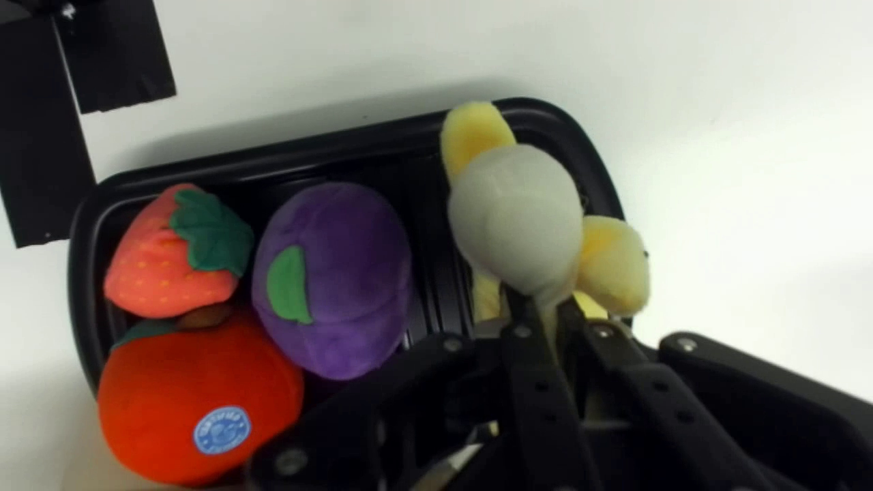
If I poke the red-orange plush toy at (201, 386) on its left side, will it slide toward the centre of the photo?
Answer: yes
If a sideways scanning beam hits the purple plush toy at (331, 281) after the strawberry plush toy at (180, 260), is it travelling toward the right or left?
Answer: right
